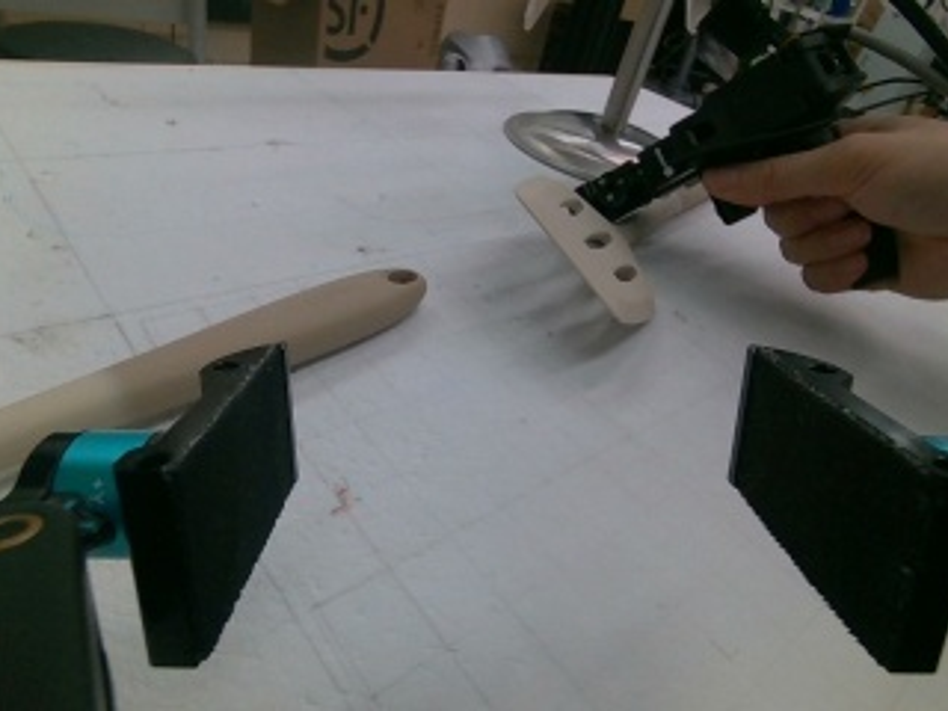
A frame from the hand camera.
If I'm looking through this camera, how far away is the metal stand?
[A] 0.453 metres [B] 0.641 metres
[A]
